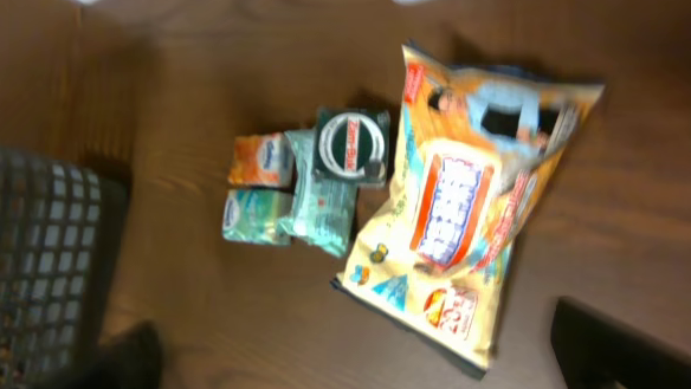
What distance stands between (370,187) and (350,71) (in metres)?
0.122

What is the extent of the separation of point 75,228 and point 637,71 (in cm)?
63.4

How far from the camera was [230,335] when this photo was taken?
0.427 metres

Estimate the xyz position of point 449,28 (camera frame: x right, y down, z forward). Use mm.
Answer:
(89, -143, 332)

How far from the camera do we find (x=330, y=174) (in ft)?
1.067

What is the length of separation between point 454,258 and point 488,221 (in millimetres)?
34

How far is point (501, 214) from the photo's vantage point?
24.9 cm

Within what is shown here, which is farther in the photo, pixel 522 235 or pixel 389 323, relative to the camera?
pixel 389 323

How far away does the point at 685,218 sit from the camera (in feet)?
0.754

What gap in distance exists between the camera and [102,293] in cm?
57.3

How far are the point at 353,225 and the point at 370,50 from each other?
170mm

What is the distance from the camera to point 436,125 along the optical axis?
0.261 m

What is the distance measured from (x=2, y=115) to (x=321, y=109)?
73.4cm

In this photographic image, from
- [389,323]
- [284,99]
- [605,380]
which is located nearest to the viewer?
[605,380]

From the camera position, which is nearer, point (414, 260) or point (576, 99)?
point (576, 99)

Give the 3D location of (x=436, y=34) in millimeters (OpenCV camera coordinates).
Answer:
(80, -140, 339)

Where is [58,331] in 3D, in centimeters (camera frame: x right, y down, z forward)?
(-39.9, 19.1, 52.6)

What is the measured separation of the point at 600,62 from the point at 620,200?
97 mm

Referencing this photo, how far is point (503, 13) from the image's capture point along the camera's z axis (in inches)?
12.14

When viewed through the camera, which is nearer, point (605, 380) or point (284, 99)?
point (605, 380)

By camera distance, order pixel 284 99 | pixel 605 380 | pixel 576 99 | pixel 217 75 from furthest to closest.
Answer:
pixel 217 75, pixel 284 99, pixel 576 99, pixel 605 380

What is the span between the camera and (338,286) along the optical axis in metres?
0.334

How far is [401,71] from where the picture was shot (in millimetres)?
353
